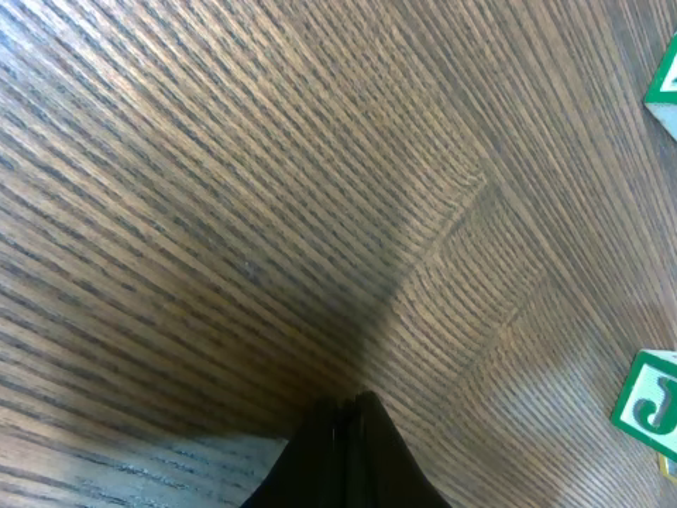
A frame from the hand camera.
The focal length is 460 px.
Operator: For this image, determine the depth of point <130, 335>. Give it in centimeters.
Robot: 7.3
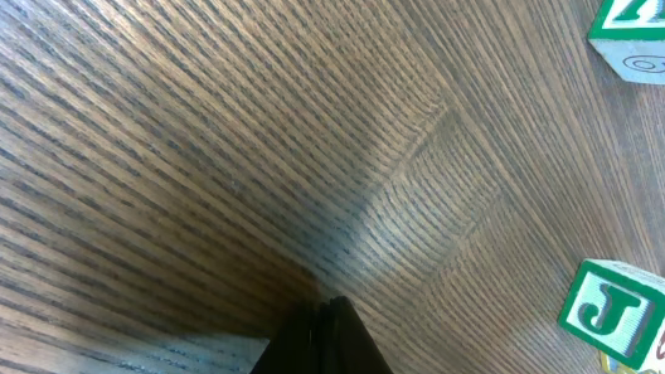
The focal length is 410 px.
Operator: For this image, determine the depth of point <532, 228>. Give it in centimeters.
Robot: 13.8
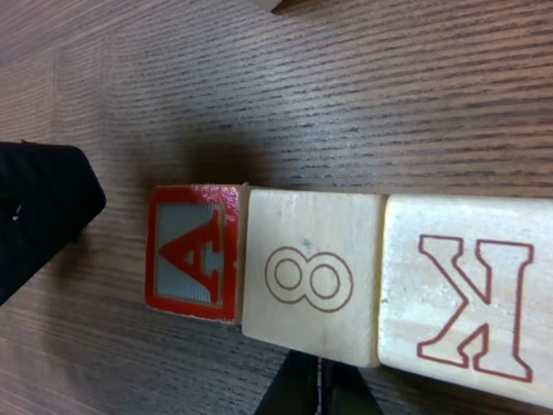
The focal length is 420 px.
Operator: For this image, determine the depth of point <552, 22>. Give it in centimeters.
Robot: 7.8
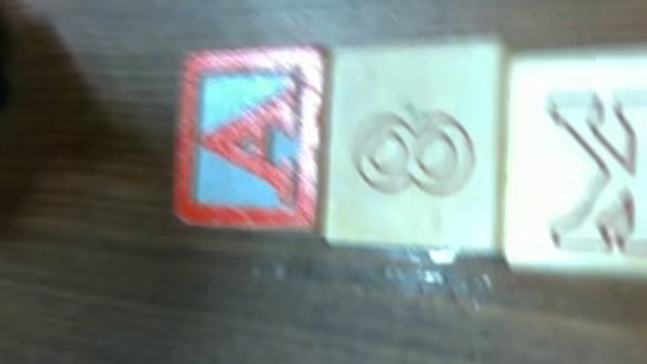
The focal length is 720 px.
Operator: For this image, determine the depth of point <484, 142>. Give it in centimeters.
Robot: 9.7
